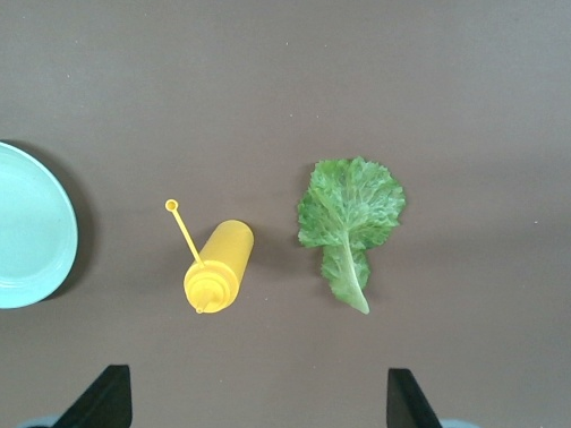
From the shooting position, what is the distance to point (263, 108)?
1.562ft

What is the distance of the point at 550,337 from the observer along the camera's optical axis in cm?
53.0

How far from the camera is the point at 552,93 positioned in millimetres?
462

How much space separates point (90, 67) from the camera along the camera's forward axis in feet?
1.55

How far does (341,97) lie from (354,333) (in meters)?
0.28

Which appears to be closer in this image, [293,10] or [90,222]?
[293,10]

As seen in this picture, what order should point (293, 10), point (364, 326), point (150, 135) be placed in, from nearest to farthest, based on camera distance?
point (293, 10) → point (150, 135) → point (364, 326)

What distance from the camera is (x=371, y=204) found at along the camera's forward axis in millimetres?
483

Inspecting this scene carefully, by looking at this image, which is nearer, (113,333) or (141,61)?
(141,61)

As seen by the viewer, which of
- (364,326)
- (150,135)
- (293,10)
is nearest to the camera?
(293,10)

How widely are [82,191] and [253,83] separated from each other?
0.763ft

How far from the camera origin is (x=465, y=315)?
52.7 centimetres

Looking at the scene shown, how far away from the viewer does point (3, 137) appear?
0.49 metres

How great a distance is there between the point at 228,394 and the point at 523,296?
0.39 meters

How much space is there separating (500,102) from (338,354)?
34.8cm

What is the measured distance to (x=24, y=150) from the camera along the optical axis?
19.56 inches

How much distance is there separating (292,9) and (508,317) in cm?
43.4

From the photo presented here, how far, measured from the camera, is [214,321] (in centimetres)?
54.0

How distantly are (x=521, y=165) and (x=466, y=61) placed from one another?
0.430ft

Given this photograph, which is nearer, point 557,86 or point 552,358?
point 557,86

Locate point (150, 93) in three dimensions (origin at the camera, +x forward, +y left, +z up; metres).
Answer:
(0.476, 0.146, 0.130)

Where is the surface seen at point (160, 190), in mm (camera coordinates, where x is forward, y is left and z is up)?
(502, 142, 26)

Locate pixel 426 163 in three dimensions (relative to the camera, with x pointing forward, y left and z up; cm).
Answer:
(48.4, -15.7, 5.6)
